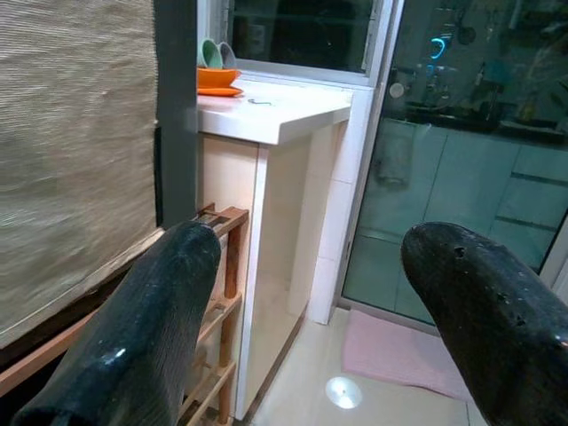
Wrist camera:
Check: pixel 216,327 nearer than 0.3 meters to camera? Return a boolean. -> false
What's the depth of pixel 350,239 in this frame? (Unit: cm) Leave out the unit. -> 117.8
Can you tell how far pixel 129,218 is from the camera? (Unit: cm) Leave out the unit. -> 38.8
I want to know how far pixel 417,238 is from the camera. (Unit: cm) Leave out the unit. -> 9.4
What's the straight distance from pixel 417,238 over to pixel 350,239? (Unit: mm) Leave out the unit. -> 1104
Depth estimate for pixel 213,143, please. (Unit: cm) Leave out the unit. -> 64.5
